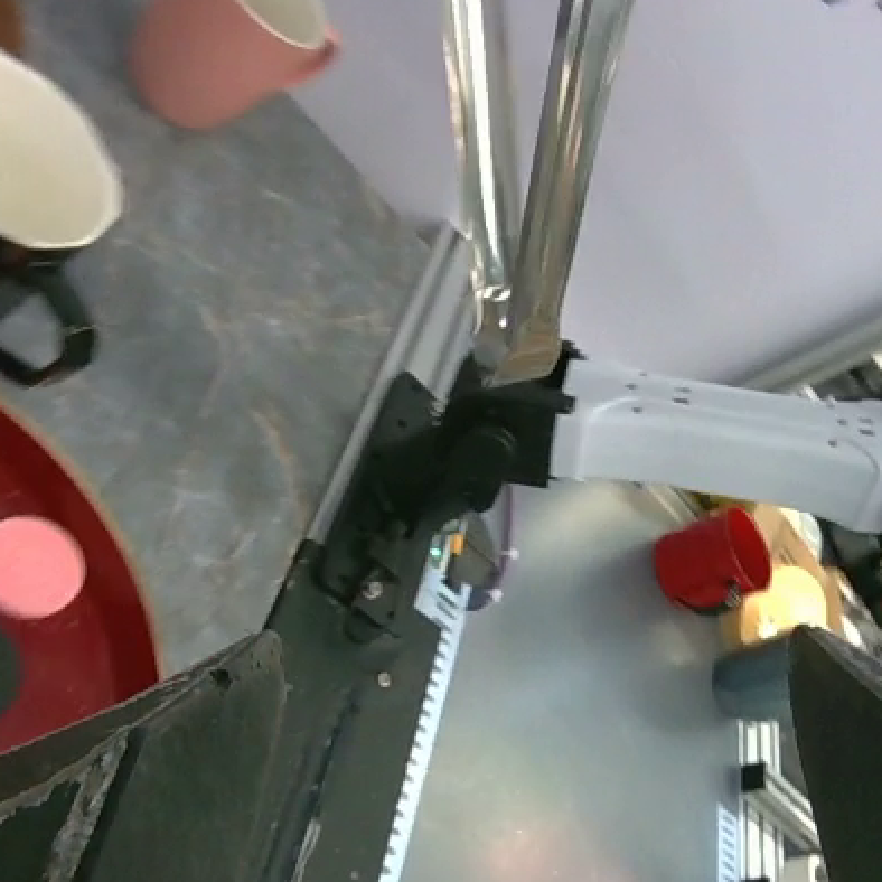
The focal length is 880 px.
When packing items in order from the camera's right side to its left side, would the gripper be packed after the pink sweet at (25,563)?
no
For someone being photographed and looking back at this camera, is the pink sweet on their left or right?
right
